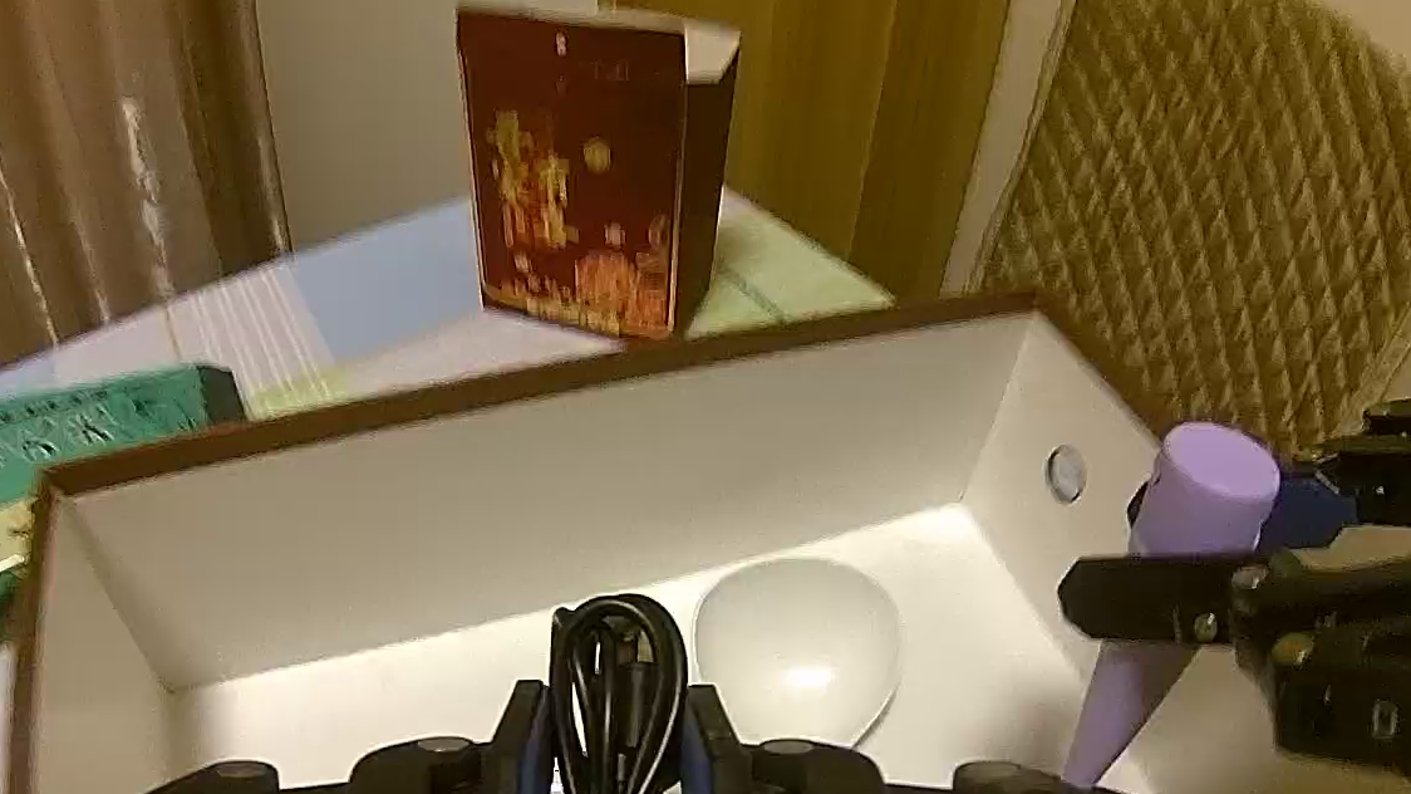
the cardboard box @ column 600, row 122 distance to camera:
378 millimeters
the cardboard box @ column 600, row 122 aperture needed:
117 millimeters
